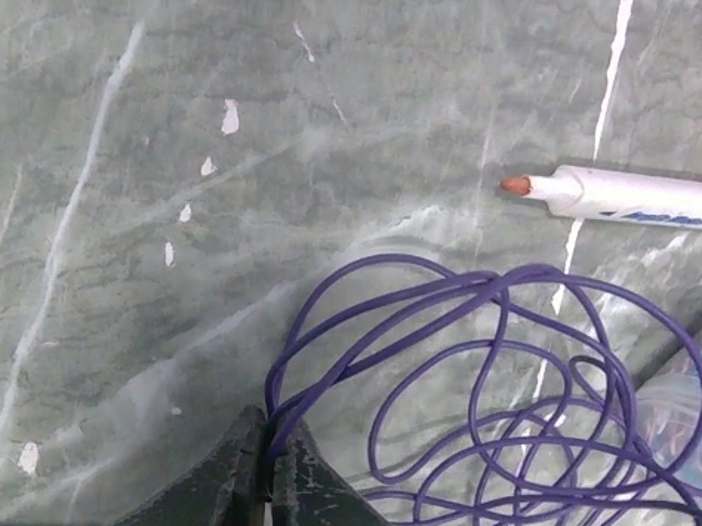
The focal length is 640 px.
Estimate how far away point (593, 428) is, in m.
0.199
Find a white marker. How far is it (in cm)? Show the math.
Position in the image: (594, 193)
Edges: (650, 223), (655, 176)
Size in the image = √((655 − 650)² + (223 − 176)²) = 47 px
Real size ≈ 1.2 cm
Distance = focal length × real size ÷ size in the image = 640 × 1.2 ÷ 47 = 16.3 cm
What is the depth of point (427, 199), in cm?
15.5
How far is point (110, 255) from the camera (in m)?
0.130
